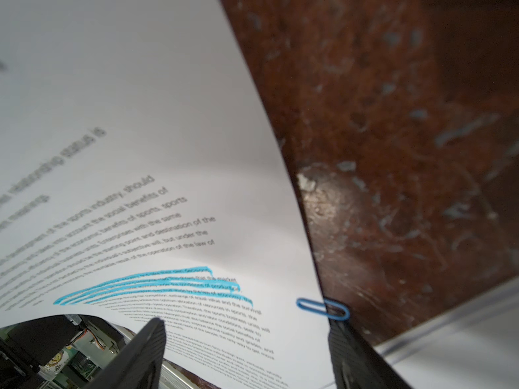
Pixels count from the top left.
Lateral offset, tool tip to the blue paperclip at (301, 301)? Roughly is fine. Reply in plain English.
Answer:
Measured sideways from the fingers, the position of the blue paperclip at (301, 301) is 2 centimeters right.
